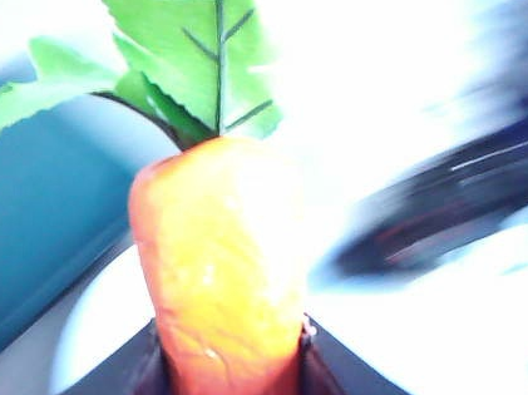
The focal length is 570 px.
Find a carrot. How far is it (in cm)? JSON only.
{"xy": [217, 291], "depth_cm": 10.9}
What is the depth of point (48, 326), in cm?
34.6
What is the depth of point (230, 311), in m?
0.11
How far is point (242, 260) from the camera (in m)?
0.11
